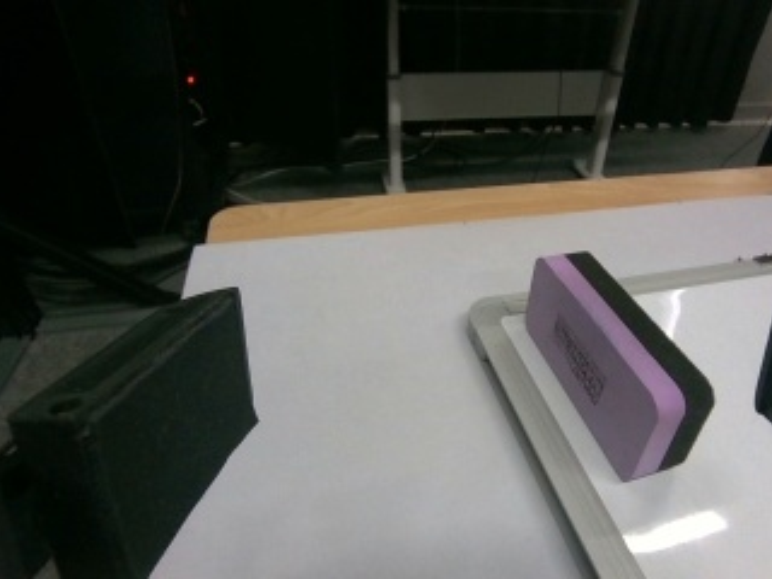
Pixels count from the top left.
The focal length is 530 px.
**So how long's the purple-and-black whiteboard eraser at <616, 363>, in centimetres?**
about 11.0 cm

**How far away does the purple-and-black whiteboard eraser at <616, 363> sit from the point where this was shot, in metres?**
about 0.216 m

